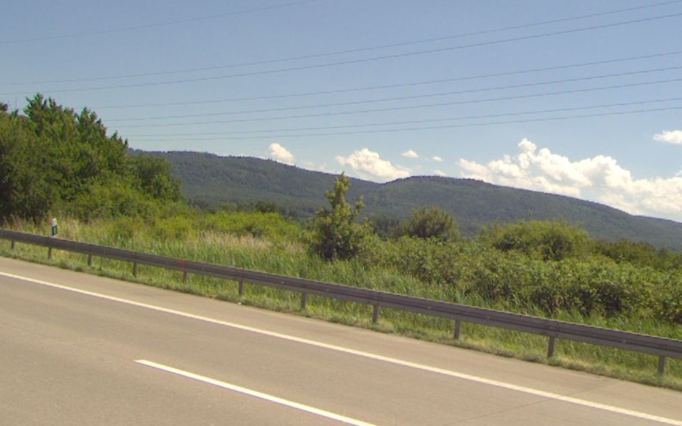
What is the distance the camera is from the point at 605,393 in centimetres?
1001

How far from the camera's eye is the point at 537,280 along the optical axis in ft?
72.9

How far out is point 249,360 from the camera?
930 cm

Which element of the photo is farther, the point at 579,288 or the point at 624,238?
the point at 624,238

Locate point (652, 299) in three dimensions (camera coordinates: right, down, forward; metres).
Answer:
(8.42, 2.25, 18.96)

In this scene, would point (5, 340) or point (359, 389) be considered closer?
point (359, 389)

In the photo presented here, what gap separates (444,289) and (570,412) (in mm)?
14846

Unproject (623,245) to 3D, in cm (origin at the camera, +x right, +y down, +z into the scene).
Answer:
(2085, 228, 5218)

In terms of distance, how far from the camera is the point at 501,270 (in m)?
22.9

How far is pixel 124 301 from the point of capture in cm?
1479

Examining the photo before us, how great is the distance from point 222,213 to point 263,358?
46717 mm

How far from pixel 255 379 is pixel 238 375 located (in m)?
0.21

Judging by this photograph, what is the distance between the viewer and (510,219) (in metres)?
34.4

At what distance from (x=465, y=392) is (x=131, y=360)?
12.8ft

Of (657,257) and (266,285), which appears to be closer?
(266,285)

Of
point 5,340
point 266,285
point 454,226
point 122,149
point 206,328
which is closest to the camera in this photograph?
point 5,340

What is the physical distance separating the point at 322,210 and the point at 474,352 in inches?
566

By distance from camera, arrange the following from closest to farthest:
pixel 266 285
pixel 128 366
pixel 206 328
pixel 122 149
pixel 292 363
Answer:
1. pixel 128 366
2. pixel 292 363
3. pixel 206 328
4. pixel 266 285
5. pixel 122 149

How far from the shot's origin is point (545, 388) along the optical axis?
9.88 meters

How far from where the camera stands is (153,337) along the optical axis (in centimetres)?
1036

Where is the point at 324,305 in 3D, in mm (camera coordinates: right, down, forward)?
(-370, 2149, 17660)

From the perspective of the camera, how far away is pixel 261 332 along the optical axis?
12.3 metres

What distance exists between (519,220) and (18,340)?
90.1ft
